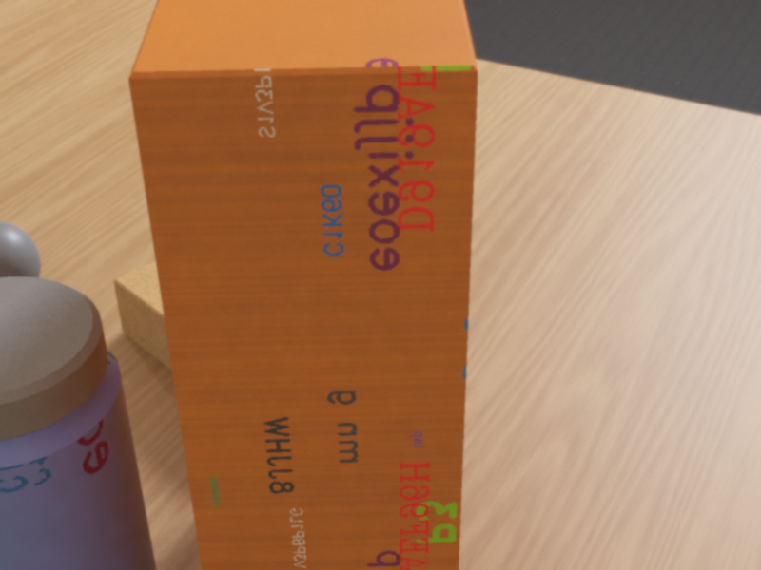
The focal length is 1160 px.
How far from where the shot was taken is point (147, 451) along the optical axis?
441 millimetres

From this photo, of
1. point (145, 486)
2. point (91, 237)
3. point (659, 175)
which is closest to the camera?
point (145, 486)

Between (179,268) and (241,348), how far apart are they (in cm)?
2.0

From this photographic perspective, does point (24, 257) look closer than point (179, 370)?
No

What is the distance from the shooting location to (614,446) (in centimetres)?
44.0

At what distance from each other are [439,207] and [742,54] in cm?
271.4

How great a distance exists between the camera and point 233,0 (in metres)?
0.207

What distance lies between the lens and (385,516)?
0.787ft

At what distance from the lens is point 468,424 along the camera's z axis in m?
0.451

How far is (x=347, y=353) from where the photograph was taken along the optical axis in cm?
21.5

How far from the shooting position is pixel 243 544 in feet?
0.800

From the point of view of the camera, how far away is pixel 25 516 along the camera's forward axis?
0.298 metres

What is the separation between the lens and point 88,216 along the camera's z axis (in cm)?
58.2

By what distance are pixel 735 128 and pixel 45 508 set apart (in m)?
0.477

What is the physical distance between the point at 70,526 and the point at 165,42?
16.2cm

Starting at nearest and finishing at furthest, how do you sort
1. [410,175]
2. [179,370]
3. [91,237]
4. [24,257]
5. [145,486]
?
[410,175] → [179,370] → [145,486] → [24,257] → [91,237]

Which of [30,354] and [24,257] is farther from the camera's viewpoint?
[24,257]

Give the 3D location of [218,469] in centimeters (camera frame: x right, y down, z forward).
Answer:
(-3.2, 3.7, 23.1)

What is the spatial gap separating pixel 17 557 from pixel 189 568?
0.317ft

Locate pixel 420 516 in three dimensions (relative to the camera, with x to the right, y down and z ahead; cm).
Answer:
(0.8, 4.8, 24.0)

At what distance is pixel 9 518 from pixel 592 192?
37.7 centimetres

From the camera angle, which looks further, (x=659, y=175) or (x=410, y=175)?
(x=659, y=175)

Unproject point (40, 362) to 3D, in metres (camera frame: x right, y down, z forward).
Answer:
(-0.085, 0.019, 0.289)
